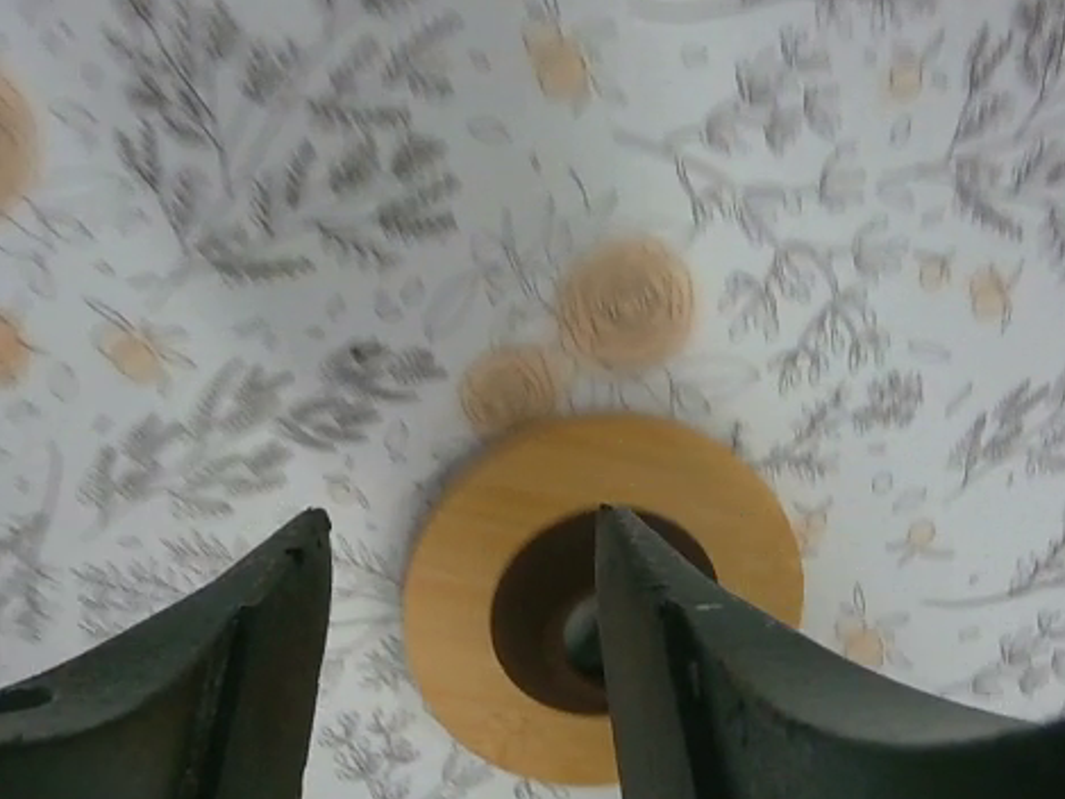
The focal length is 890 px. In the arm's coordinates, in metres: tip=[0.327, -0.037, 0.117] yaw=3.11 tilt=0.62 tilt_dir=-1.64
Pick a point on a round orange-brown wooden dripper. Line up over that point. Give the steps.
Round orange-brown wooden dripper: at (562, 468)
Going straight down, the gripper lands at: (452, 390)
Gap right in the picture ~ 0.031 m
Gap up in the picture ~ -0.020 m
Picture right, in the arm's axes = (cos(yaw), sin(yaw)) = (cos(3.11), sin(3.11)) = (-1.000, 0.032)
Picture up, in the arm's axes = (-sin(yaw), cos(yaw)) = (-0.032, -1.000)
Move = gap right * picture right + gap up * picture up = 0.031 * (-1.000, 0.032) + (-0.020) * (-0.032, -1.000) = (-0.030, 0.021) m
Target = tip + move = (0.327, -0.037) + (-0.030, 0.021) = (0.297, -0.016) m
Distance to move = sqrt((-0.030)**2 + 0.021**2) = 0.037 m
Already lined up (within 0.02 m)? 0.037 >= 0.02, so no
